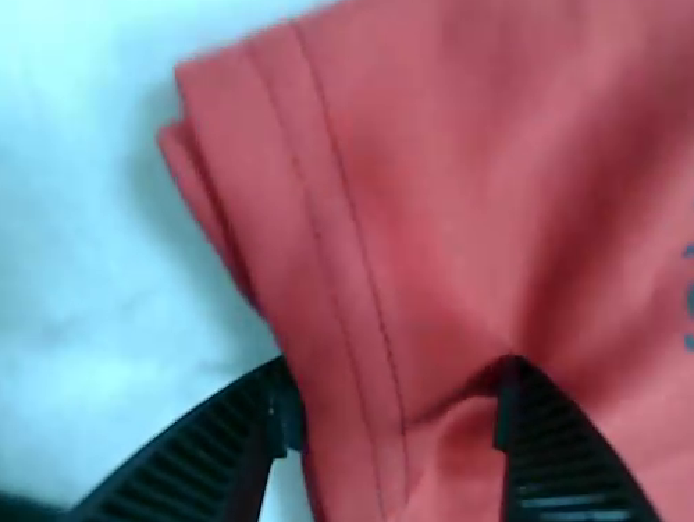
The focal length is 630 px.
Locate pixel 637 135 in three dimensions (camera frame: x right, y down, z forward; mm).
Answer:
(52, -22, 115)

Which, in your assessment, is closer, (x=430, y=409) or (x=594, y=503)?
(x=594, y=503)

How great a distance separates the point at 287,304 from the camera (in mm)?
115

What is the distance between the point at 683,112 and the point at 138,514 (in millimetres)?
111

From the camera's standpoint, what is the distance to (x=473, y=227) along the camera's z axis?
0.387 feet

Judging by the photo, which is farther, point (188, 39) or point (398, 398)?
point (398, 398)

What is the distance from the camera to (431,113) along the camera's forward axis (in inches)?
4.25

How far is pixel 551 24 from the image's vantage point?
0.344 ft

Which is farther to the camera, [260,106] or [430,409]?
[430,409]

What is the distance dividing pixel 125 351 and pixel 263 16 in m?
0.070

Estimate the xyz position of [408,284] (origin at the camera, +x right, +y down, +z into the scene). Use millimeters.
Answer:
(11, 4, 118)

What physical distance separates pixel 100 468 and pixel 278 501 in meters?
0.042

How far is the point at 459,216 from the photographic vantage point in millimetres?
116

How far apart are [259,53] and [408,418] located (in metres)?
0.075

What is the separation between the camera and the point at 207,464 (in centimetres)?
9.7

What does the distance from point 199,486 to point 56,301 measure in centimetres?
5.1

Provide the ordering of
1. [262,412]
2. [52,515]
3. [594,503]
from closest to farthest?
[594,503] < [262,412] < [52,515]

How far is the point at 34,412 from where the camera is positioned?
13.0 cm

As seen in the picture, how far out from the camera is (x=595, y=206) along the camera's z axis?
0.119 m

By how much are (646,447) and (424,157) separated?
0.083 metres

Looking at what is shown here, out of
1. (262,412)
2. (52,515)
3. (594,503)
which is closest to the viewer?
(594,503)

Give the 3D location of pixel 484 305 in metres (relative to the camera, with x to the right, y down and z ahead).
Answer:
(0.027, 0.009, 0.124)

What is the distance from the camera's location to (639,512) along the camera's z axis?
86 mm
